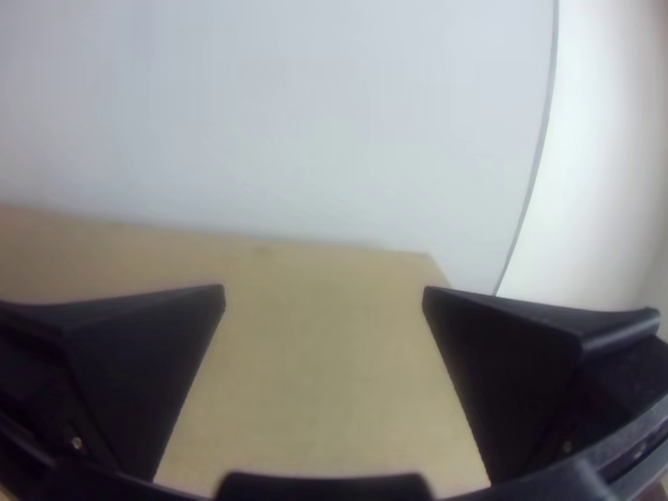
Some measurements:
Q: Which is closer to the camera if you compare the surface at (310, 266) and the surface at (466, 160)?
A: The surface at (310, 266).
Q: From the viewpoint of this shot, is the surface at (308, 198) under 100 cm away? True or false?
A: True.
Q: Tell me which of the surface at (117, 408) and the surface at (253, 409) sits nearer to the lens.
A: The surface at (117, 408).
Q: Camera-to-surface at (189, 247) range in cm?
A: About 50.3 cm.
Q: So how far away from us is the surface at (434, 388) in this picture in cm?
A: About 31.0 cm.
